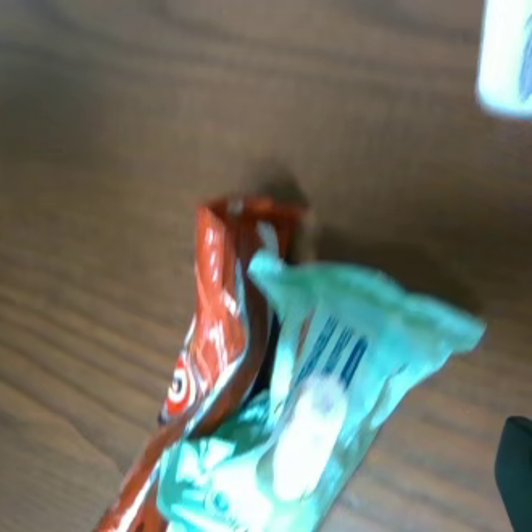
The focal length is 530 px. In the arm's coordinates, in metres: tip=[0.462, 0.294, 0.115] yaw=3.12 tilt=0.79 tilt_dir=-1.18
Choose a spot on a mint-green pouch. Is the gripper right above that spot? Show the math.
Mint-green pouch: at (252, 481)
Spot straight below the gripper: (310, 463)
Gap right in the image ≈ -0.019 m
Gap up in the image ≈ -0.006 m
Image right, in the arm's axes = (cos(yaw), sin(yaw)) = (cos(3.12), sin(3.12)) = (-1.000, 0.022)
Image up, in the arm's axes = (-sin(yaw), cos(yaw)) = (-0.022, -1.000)
Move = gap right * image right + gap up * image up = -0.019 * (-1.000, 0.022) + (-0.006) * (-0.022, -1.000) = (0.019, 0.006) m
Goal = tip + move = (0.462, 0.294) + (0.019, 0.006) = (0.481, 0.300) m
Length of the move = sqrt(0.019^2 + 0.006^2) = 0.01992 m
Lined up (within 0.02 m)? 0.01992 < 0.02, so yes
